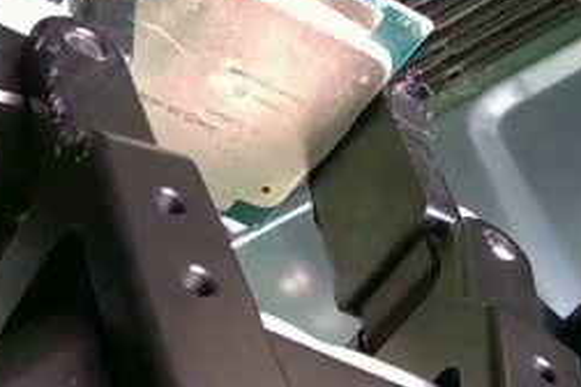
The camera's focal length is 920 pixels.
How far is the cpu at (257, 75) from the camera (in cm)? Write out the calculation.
True size: about 4.0 cm
Opposite edges: (136, 7), (349, 127)
Size in pixels = sqrt((349 - 136)^2 + (127 - 7)^2) = 244 px
Distance = focal length * true size / size in pixels = 920 * 4.0 / 244 = 15.1 cm
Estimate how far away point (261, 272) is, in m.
0.282
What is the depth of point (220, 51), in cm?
14.3
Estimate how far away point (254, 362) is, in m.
0.074
